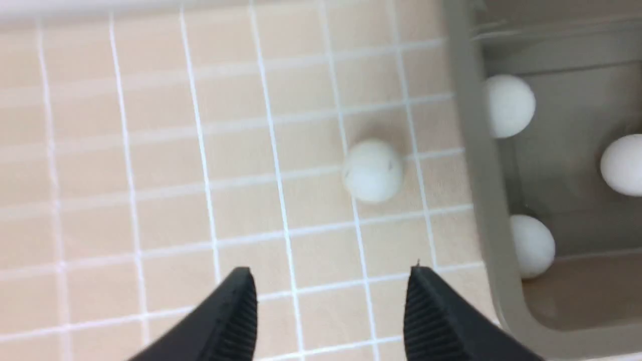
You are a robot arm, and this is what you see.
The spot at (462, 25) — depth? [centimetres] 23.0 centimetres
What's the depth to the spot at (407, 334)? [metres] 0.115 metres
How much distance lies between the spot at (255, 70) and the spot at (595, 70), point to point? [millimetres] 241 millimetres
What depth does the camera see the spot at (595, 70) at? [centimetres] 32.4 centimetres
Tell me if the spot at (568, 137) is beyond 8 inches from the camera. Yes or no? yes
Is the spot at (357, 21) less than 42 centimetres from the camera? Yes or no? yes
